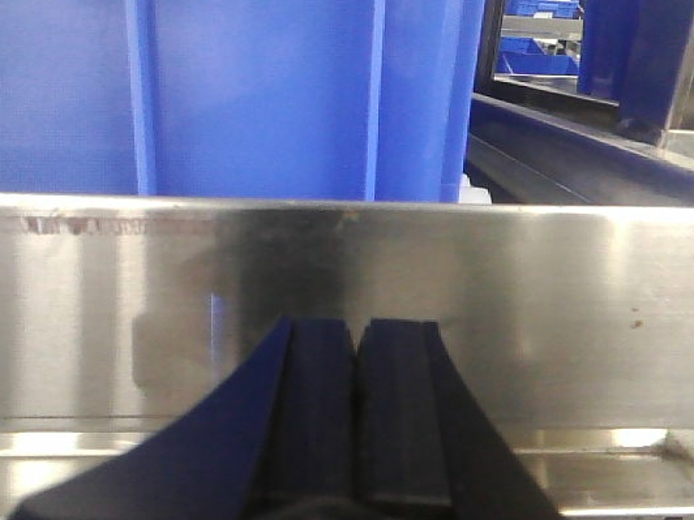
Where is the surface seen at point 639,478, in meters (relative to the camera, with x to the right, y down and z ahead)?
(0.103, 0.077, 0.234)

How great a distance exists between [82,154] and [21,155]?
0.02 m

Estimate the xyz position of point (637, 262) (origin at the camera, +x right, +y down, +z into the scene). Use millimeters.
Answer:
(86, 1, 194)

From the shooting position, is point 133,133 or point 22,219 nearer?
point 22,219

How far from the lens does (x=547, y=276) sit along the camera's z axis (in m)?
0.19

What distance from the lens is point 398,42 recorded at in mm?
195

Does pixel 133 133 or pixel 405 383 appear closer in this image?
pixel 405 383

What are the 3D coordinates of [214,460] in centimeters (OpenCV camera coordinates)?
(-1.4, 2.1, 7.1)

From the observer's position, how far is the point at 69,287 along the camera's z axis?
179 mm

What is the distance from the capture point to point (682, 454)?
0.25 m

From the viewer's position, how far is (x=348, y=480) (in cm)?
7.4

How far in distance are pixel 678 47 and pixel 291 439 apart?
27.7 cm

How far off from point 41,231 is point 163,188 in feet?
0.13

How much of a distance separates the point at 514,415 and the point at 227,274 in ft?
0.32

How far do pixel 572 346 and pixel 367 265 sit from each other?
0.218 feet

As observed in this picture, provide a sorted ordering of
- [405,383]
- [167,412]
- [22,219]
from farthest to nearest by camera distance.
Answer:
[167,412], [22,219], [405,383]

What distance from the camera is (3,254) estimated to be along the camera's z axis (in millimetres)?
177

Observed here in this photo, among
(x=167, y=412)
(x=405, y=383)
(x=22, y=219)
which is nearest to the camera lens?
(x=405, y=383)

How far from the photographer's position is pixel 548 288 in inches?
7.53

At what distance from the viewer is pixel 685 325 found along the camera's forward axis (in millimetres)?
200

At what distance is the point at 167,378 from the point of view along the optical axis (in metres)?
0.19

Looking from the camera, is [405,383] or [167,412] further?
[167,412]

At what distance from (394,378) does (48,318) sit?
0.12 m
